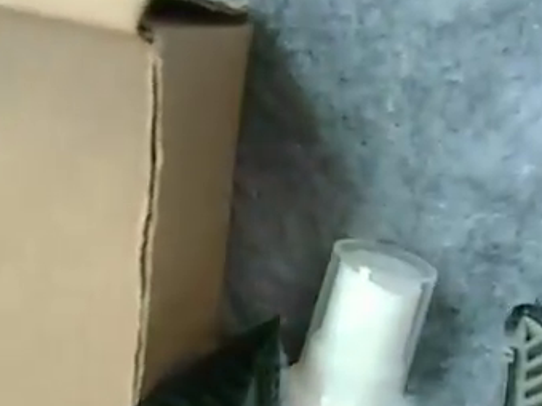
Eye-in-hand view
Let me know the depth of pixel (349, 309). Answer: 11.1 cm
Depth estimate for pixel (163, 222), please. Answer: 9.7 cm
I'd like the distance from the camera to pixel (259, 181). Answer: 12.8 cm
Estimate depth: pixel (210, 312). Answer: 12.9 cm
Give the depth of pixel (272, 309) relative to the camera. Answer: 13.3 cm
